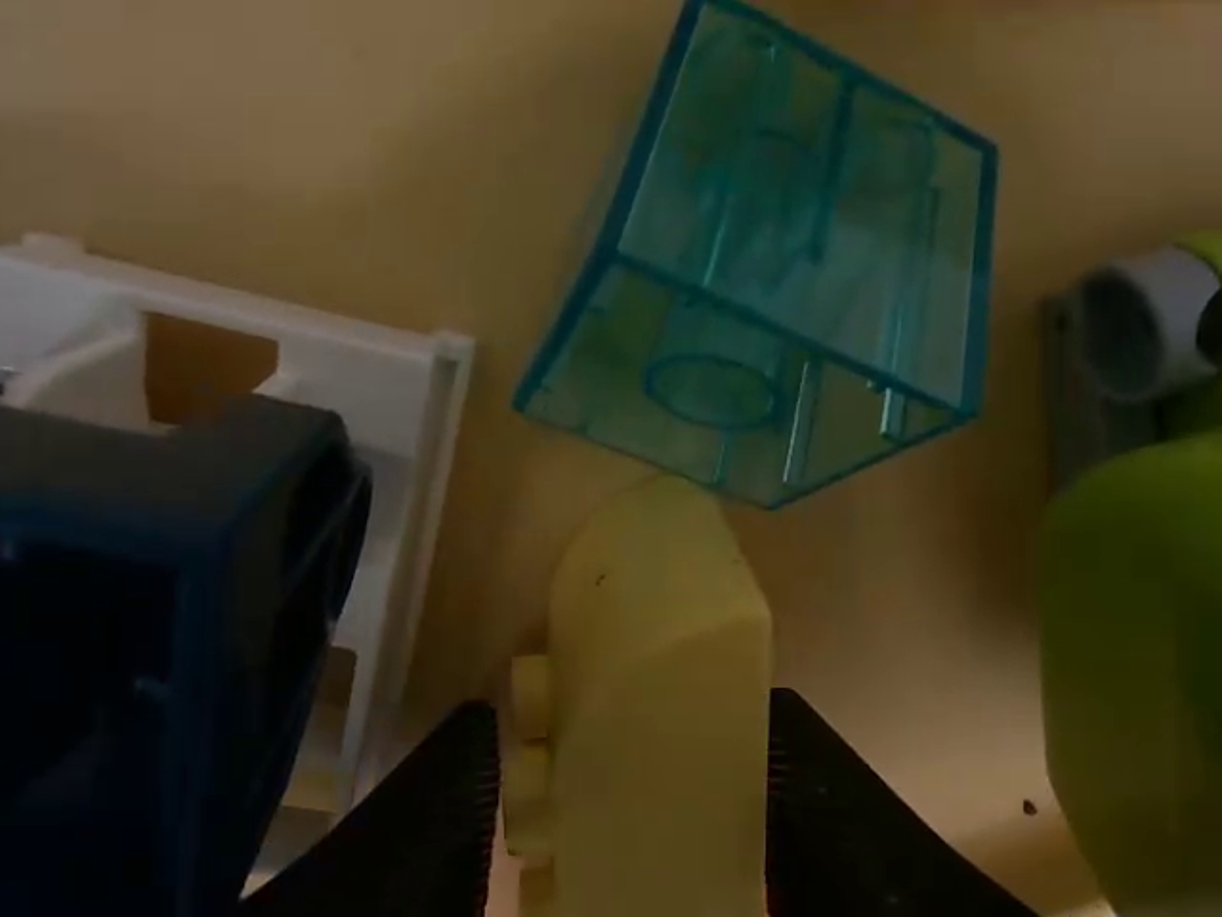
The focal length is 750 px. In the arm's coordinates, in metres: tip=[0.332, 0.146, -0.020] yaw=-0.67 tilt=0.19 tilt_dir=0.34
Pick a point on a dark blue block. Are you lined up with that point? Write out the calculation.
Dark blue block: at (113, 631)
Going straight down, the gripper lands at: (631, 736)
Gap right in the picture ≈ -0.033 m
Gap up in the picture ≈ 0.040 m
Picture right, in the arm's axes = (cos(yaw), sin(yaw)) = (cos(-0.67), sin(-0.67)) = (0.784, -0.621)
Picture up, in the arm's axes = (-sin(yaw), cos(yaw)) = (0.621, 0.784)
Move = gap right * picture right + gap up * picture up = -0.033 * (0.784, -0.621) + 0.040 * (0.621, 0.784) = (-0.001, 0.052) m
Target = tip + move = (0.332, 0.146) + (-0.001, 0.052) = (0.331, 0.198) m
Distance to move = sqrt((-0.001)^2 + 0.052^2) = 0.052 m
Lined up (within 0.02 m)? 0.052 >= 0.02, so no
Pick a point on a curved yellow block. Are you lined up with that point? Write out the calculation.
Curved yellow block: at (659, 686)
Going straight down, the gripper lands at: (631, 736)
Gap right in the picture ≈ 0.000 m
Gap up in the picture ≈ 0.022 m
Picture right, in the arm's axes = (cos(yaw), sin(yaw)) = (cos(-0.67), sin(-0.67)) = (0.784, -0.621)
Picture up, in the arm's axes = (-sin(yaw), cos(yaw)) = (0.621, 0.784)
Move = gap right * picture right + gap up * picture up = 0.000 * (0.784, -0.621) + 0.022 * (0.621, 0.784) = (0.014, 0.017) m
Target = tip + move = (0.332, 0.146) + (0.014, 0.017) = (0.346, 0.163) m
Distance to move = sqrt(0.014^2 + 0.017^2) = 0.022 m
Lined up (within 0.02 m)? 0.022 >= 0.02, so no
